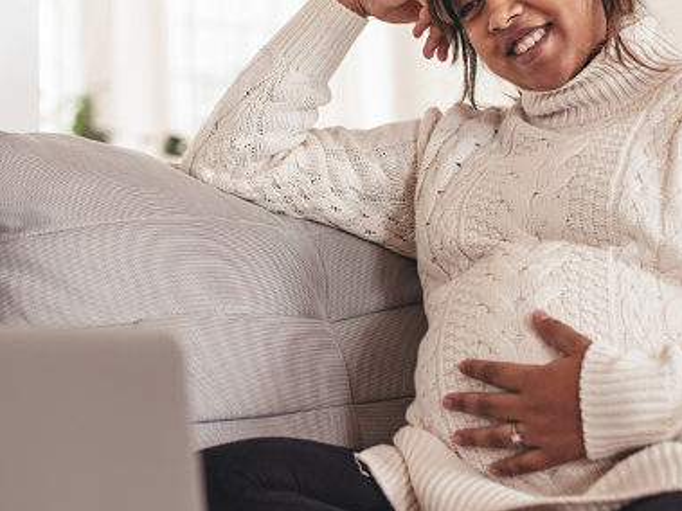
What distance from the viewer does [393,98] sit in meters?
6.06

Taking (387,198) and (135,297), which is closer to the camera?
(135,297)

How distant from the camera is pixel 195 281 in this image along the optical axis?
52.5 inches

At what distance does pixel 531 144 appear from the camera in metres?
1.43

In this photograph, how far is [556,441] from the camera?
1.13m

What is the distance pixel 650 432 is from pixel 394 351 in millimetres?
455

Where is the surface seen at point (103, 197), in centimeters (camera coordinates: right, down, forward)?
(-27, -7, 133)

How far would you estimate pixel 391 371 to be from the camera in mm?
1481

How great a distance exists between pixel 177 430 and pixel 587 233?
2.62ft

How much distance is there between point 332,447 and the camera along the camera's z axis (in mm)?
1250

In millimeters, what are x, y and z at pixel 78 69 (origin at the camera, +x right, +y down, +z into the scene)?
(-1120, -795, 5040)

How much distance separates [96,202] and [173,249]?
101 millimetres

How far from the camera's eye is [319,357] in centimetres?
141

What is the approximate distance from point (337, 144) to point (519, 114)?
23cm

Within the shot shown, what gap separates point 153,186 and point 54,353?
2.63 feet

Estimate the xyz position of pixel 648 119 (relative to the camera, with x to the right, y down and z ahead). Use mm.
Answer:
(326, -146, 1324)

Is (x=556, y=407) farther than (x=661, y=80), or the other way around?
(x=661, y=80)

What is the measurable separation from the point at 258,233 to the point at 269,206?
0.08 m

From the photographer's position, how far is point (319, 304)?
1.45 meters

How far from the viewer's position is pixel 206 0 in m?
5.43

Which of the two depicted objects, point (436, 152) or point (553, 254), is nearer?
point (553, 254)
